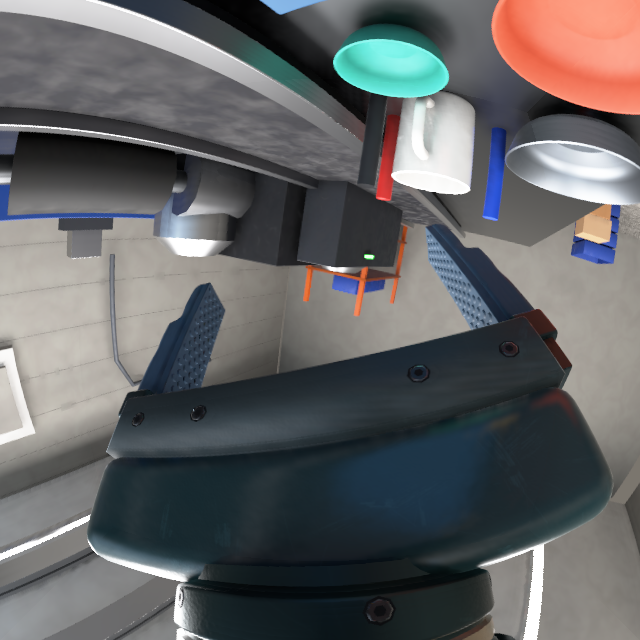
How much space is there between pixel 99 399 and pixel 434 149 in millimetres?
4000

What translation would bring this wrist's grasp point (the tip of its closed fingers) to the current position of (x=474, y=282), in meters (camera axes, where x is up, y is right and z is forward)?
(-0.012, 0.054, -0.055)

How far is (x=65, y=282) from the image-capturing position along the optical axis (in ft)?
7.65

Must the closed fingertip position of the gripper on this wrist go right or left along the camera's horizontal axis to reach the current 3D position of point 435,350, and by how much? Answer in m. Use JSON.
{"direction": "right", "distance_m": 0.026}

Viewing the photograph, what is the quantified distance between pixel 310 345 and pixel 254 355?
105.3 cm

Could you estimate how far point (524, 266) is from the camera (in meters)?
3.55

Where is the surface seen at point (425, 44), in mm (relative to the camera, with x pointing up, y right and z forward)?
(189, 73, 142)

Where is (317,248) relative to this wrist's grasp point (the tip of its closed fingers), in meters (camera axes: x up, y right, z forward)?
(0.161, -0.006, 0.636)

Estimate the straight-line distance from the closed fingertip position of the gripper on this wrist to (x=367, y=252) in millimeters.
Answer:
804

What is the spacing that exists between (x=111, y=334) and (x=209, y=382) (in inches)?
74.81

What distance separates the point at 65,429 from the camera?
2546 mm

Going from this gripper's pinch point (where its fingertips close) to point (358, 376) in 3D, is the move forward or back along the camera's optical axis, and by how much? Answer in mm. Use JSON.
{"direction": "back", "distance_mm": 88}

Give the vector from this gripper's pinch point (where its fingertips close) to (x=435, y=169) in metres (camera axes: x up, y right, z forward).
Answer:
(0.122, 0.114, 0.110)

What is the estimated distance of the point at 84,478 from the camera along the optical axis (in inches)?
103.31

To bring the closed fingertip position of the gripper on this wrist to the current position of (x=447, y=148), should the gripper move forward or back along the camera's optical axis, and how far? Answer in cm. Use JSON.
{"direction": "forward", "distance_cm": 10.2}

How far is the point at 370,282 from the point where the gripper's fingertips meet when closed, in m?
3.84

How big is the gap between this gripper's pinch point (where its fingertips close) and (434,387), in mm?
105

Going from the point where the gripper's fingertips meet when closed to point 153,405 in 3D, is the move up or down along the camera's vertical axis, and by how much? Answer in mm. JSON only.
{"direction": "down", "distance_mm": 48}

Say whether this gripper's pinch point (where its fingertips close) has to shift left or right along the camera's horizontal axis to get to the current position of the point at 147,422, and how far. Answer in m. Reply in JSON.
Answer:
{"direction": "left", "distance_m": 0.044}

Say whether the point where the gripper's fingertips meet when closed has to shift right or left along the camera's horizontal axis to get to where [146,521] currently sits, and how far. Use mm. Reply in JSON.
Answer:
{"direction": "left", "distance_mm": 34}
